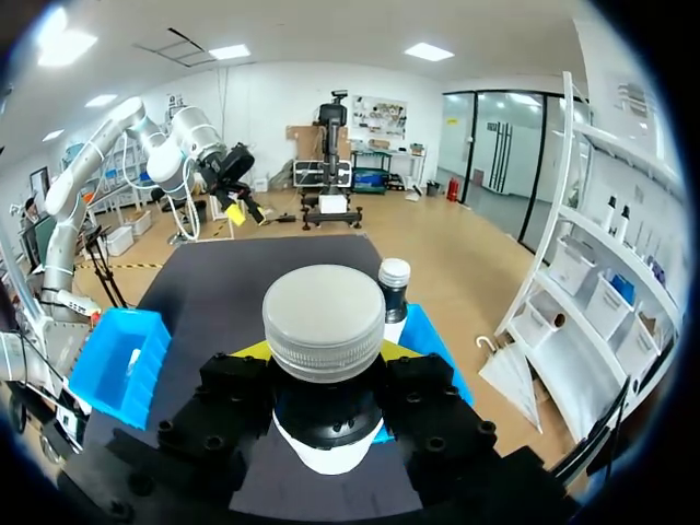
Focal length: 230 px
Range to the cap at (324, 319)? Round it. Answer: About 0.08 meters.
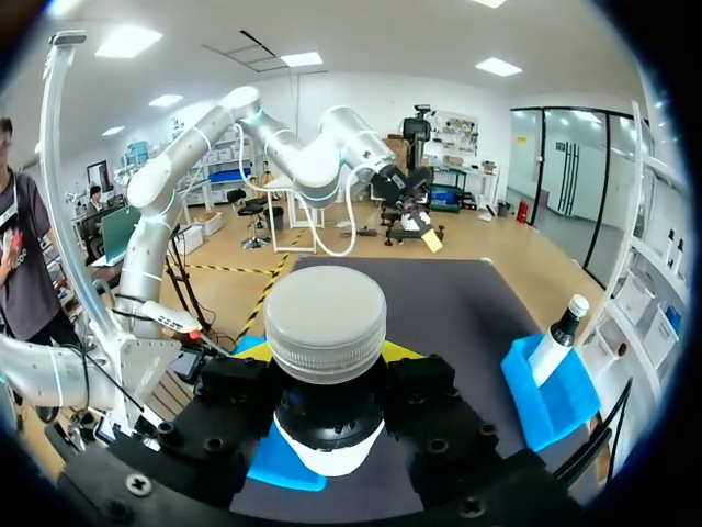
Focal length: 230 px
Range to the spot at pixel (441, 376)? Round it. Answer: About 0.07 meters.
